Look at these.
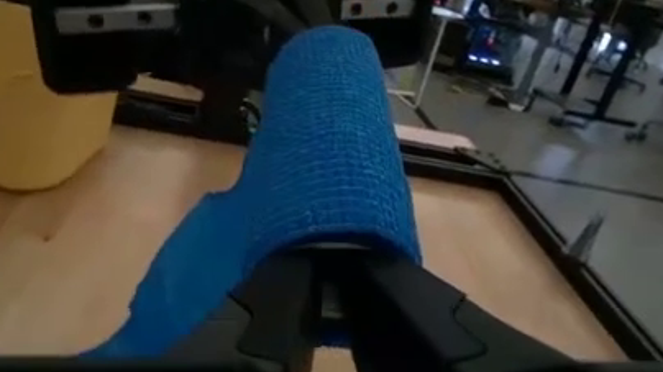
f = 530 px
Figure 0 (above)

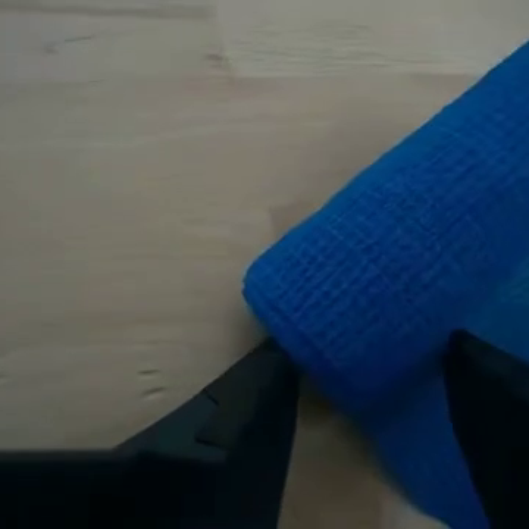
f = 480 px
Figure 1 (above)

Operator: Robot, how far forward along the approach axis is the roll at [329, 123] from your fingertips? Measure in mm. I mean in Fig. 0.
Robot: Something like 13 mm.
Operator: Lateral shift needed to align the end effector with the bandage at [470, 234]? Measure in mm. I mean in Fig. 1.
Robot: About 19 mm right.
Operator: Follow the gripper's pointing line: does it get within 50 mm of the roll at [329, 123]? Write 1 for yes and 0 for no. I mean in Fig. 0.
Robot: 1
